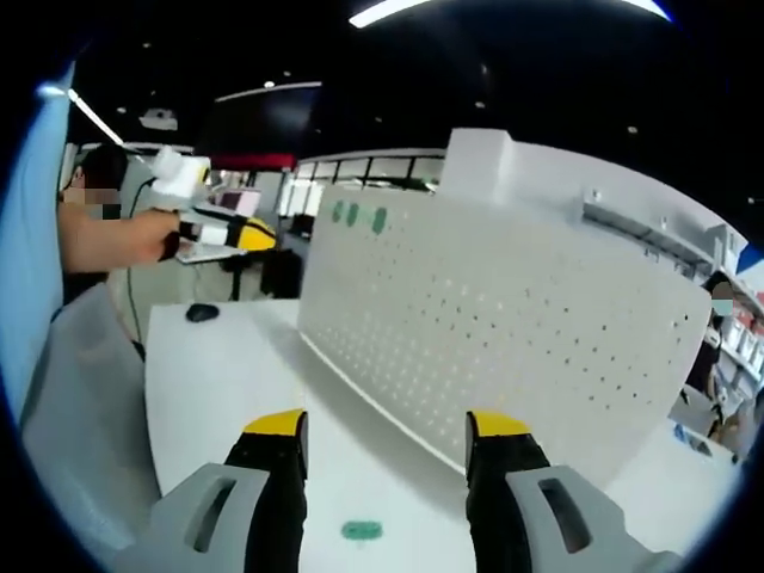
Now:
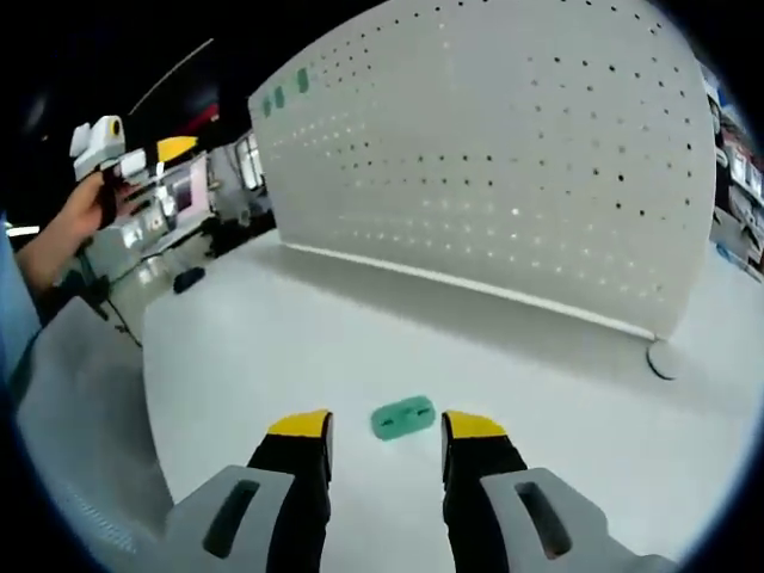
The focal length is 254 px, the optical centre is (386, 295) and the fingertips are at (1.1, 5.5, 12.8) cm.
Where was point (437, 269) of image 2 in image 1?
[406, 423]
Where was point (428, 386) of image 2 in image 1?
[380, 517]
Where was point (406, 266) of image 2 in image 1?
[384, 410]
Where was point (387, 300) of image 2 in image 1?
[362, 432]
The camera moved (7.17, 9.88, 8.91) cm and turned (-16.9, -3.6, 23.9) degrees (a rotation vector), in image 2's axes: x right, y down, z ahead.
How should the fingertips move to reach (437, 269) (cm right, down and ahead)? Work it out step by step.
In image 1: (406, 423)
Lens distortion: too large to triangulate
Depth by eye ≈ 31.5 cm
Right of the camera = (x - centre x) · depth / focal length = (437 - 386) · 31.5 / 254 = 6.3 cm
Down from the camera = (y - centre y) · depth / focal length = (269 - 295) · 31.5 / 254 = -3.2 cm
Offset = (right, down, depth) - fingertips = (6.3, -3.2, 31.5) - (1.1, 5.5, 12.8) = (5.2, -8.7, 18.7) cm
Would the fingertips close on that exact spot? no
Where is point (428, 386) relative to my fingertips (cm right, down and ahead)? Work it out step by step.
In image 1: (380, 517)
Lens distortion: too large to triangulate
Depth by eye ≈ 18.9 cm
Right of the camera ≈ 3.3 cm
Down from the camera ≈ 7.2 cm
Offset = (right, down, depth) - fingertips = (3.3, 7.2, 18.9) - (1.1, 5.5, 12.8) = (2.2, 1.7, 6.1) cm
Would the fingertips close on that exact spot? no
